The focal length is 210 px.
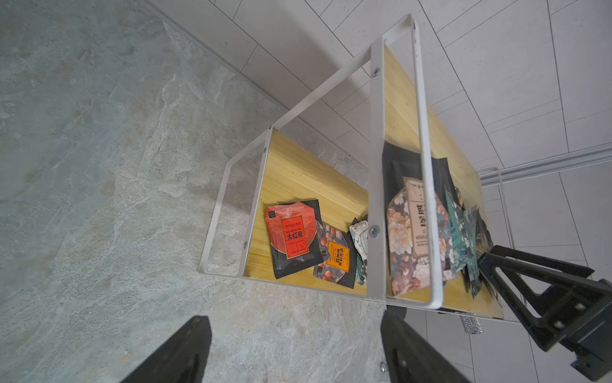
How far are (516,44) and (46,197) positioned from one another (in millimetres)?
769

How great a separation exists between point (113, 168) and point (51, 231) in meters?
0.10

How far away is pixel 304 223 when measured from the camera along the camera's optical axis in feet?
0.98

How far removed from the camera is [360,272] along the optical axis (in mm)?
365

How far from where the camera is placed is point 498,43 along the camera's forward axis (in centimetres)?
39.6

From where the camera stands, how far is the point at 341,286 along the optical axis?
33.6 cm

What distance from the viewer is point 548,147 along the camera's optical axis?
0.57 meters

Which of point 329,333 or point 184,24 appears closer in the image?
point 184,24

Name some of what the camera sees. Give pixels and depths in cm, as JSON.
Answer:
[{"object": "pink-floral bag", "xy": [411, 231], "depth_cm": 13.4}]

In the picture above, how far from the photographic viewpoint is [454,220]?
0.19 m

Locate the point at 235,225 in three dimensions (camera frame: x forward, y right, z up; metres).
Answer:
(0.413, -0.120, -0.045)

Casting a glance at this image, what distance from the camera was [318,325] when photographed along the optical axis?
1.630 ft

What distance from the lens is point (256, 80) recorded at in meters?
0.51

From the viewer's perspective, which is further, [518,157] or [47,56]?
[518,157]

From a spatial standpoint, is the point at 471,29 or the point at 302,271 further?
the point at 471,29

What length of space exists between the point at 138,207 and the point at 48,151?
116 millimetres

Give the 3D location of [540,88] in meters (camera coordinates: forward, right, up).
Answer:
(0.448, 0.507, 0.220)

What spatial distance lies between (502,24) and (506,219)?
0.52 m
